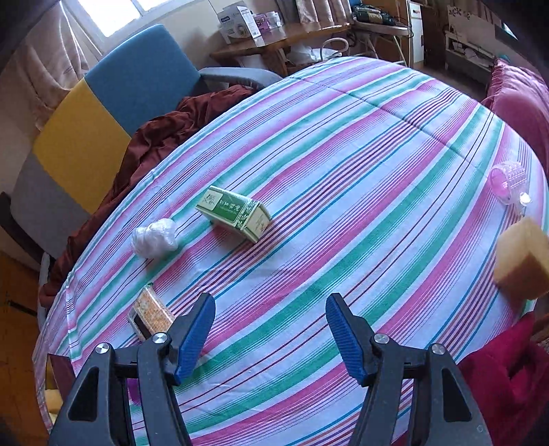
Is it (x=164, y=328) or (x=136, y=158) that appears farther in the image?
(x=136, y=158)

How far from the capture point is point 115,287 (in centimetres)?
24.6

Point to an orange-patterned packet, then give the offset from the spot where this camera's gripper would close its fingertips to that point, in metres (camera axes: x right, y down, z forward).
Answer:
[151,314], offset (-0.125, 0.041, 0.056)

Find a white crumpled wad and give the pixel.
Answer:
(154,238)

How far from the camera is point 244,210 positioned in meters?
0.19

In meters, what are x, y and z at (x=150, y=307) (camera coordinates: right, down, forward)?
(-0.127, 0.072, 0.189)

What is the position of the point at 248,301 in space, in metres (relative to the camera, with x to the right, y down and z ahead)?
(-0.019, 0.054, 0.180)

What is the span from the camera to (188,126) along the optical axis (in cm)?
47.2

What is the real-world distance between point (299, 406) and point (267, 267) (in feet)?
0.41

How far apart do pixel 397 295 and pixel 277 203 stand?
14.3cm

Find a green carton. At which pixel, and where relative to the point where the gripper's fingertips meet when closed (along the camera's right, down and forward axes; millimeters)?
[235,212], offset (-33, -61, 59)

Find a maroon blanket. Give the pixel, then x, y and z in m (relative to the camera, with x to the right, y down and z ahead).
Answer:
(154, 144), at (-0.296, -0.245, 0.445)

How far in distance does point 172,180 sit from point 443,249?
1.184ft

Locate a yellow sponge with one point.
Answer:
(523,260)

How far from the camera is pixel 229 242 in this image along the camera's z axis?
0.705ft

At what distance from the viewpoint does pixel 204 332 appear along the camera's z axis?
96mm

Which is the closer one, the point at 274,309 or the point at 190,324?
the point at 190,324

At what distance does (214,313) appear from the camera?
113mm

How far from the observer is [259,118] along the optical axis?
0.981 feet

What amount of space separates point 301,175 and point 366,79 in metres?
0.28

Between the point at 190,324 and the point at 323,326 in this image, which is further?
the point at 323,326

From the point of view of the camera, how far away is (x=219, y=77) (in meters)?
0.54

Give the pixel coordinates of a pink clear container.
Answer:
[509,182]
